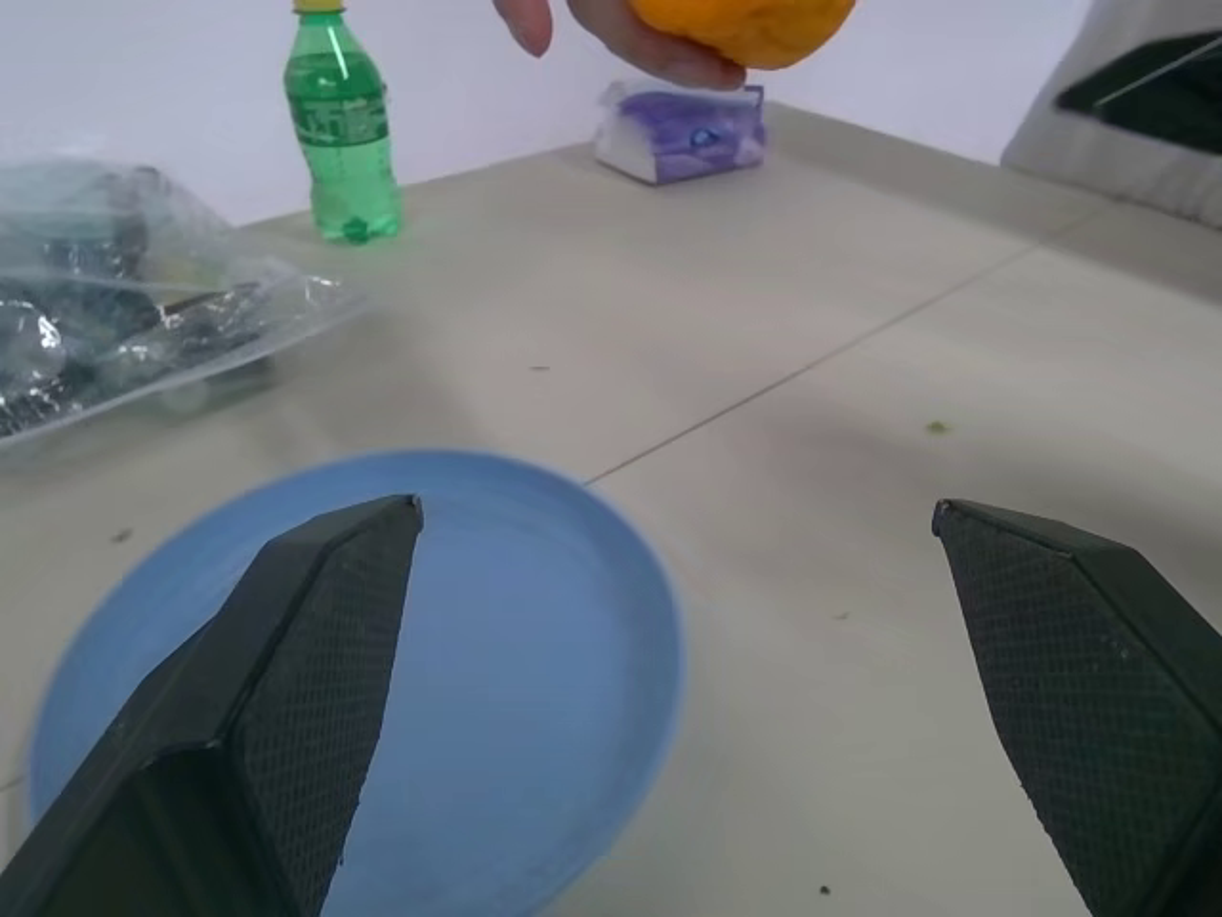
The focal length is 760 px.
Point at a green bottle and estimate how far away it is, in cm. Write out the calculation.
Pixel: (338, 134)
Opposite edges: (295, 129), (386, 109)
Span in the image = √((386 - 295)² + (129 - 109)²) = 93 px
Actual span ≈ 6.2 cm
Distance = focal length · actual span / span in the image = 760 · 6.2 / 93 = 50.7 cm
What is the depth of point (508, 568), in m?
0.292
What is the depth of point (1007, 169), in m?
0.717
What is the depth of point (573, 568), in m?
0.289
